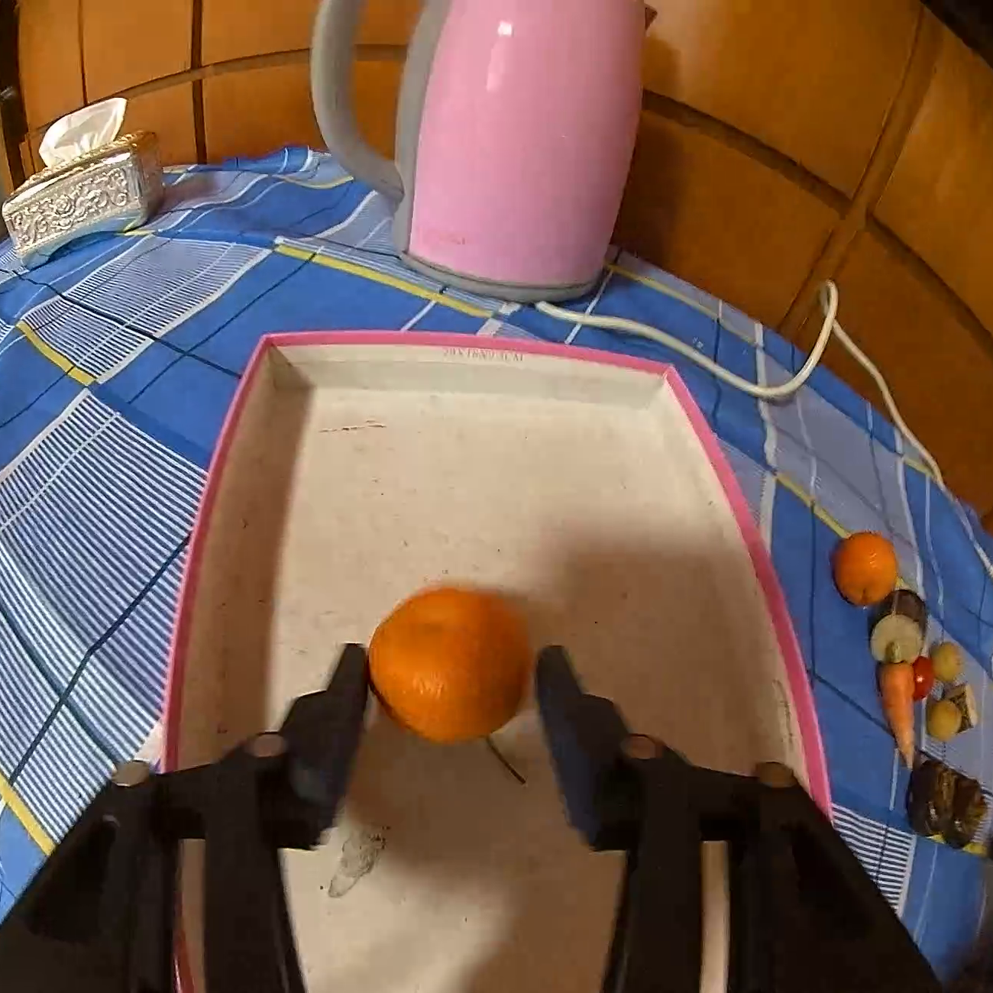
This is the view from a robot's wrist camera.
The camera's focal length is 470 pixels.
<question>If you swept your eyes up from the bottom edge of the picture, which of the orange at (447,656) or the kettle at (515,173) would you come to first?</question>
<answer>the orange</answer>
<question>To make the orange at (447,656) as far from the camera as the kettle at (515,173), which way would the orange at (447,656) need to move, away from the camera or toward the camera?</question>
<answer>away from the camera</answer>
